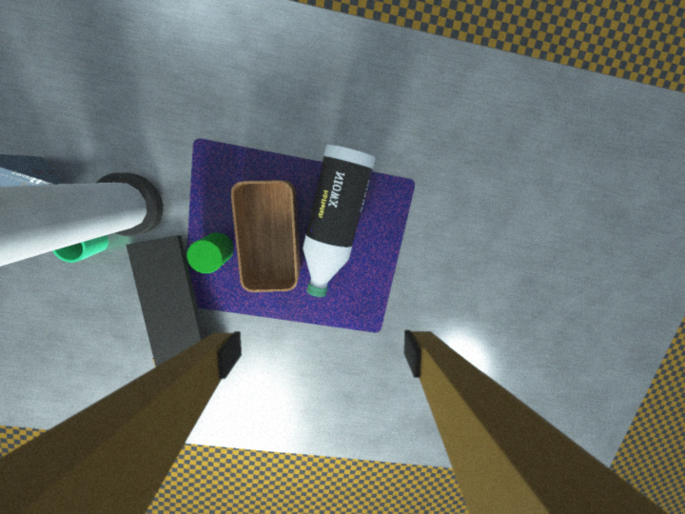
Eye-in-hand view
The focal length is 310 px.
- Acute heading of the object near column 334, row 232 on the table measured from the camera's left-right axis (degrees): 76 deg
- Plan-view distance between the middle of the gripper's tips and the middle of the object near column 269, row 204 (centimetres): 8.5 centimeters
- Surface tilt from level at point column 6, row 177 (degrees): 65 deg
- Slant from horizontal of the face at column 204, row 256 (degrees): 0 deg
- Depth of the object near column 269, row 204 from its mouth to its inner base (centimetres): 4.7 centimeters
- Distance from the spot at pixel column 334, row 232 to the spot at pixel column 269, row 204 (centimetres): 12.0 centimeters
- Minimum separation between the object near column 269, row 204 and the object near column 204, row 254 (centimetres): 1.9 centimeters
